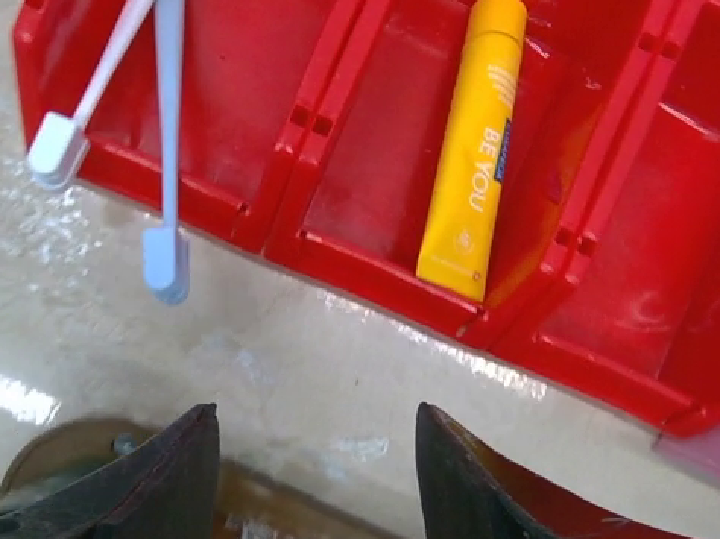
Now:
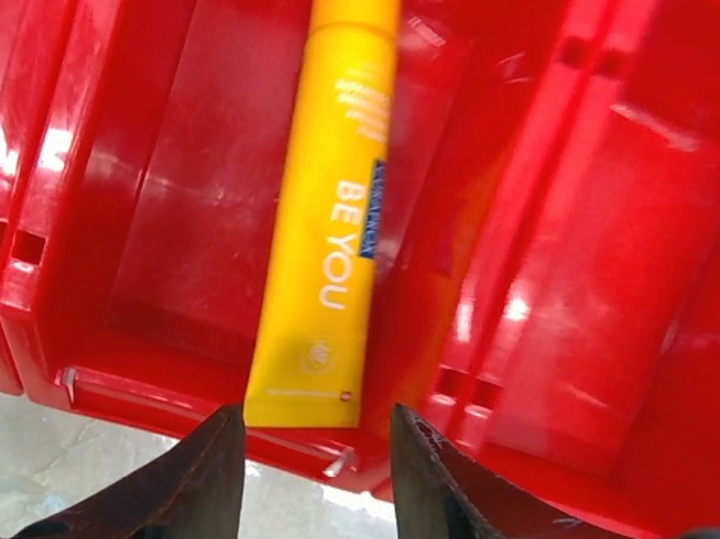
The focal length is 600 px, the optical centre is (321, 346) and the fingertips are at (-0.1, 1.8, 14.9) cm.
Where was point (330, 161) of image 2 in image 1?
[480, 114]
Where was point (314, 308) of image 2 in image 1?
[464, 206]
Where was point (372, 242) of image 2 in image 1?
[501, 172]
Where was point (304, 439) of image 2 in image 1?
[453, 295]
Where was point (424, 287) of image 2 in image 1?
[532, 209]
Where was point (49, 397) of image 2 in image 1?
[281, 252]
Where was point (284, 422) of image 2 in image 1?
[440, 282]
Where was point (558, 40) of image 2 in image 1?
[636, 37]
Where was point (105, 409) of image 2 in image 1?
[316, 265]
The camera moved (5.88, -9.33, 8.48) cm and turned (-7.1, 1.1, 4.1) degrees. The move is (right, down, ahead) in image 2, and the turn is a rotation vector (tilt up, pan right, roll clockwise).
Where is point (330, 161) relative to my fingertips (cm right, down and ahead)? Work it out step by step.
Match in image 1: (480, 114)
Lens distortion: small
Corrected for the turn = (480, 114) rotated by (7.1, -1.1, -4.1) degrees = (456, 14)
Parallax in y = 14 - 161 = -147 px
Pixels from centre = 14 - 346 = -332 px
Depth = (focal length · move down - pixels from centre · move ahead) / parallax = (600 · (-9.33) - (-332) · 8.48) / (-147) = (-5598 - (-2815.36)) / (-147) = -2782.64 / (-147) = 18.9 cm
Right of the camera = (x - centre x) · depth / focal length = (330 - 321) · 18.9 / 600 = 0.3 cm
Down from the camera = (y - centre y) · depth / focal length = (161 - 346) · 18.9 / 600 = -5.8 cm
Offset = (right, down, depth) - fingertips = (0.3, -5.8, 18.9) - (-0.1, 1.8, 14.9) = (0.4, -7.6, 4.0) cm
If I closed now, would that point be between the fingertips? no
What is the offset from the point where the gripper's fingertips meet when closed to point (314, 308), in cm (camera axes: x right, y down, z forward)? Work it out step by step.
Match in image 1: (464, 206)
Lens distortion: small
Corrected for the turn = (464, 206) rotated by (7.1, -1.1, -4.1) degrees = (444, 116)
Parallax in y = 116 - 308 = -192 px
Pixels from centre = 116 - 346 = -230 px
Depth = (focal length · move down - pixels from centre · move ahead) / parallax = (600 · (-9.33) - (-230) · 8.48) / (-192) = (-5598 - (-1950.4)) / (-192) = -3647.6 / (-192) = 19.0 cm
Right of the camera = (x - centre x) · depth / focal length = (314 - 321) · 19.0 / 600 = -0.2 cm
Down from the camera = (y - centre y) · depth / focal length = (308 - 346) · 19.0 / 600 = -1.2 cm
Offset = (right, down, depth) - fingertips = (-0.2, -1.2, 19.0) - (-0.1, 1.8, 14.9) = (-0.1, -3.0, 4.1) cm
If I closed now, would that point be between the fingertips? no
